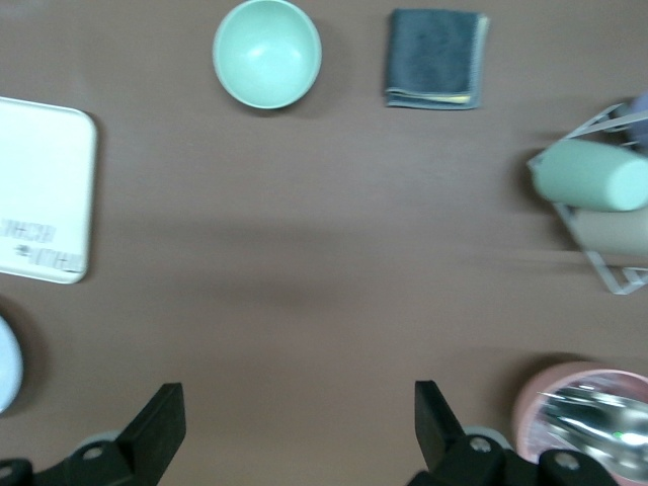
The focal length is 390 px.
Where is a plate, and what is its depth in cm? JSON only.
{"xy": [48, 142], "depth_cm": 58.5}
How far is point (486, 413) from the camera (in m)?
0.587
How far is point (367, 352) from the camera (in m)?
0.591
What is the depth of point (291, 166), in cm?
56.4
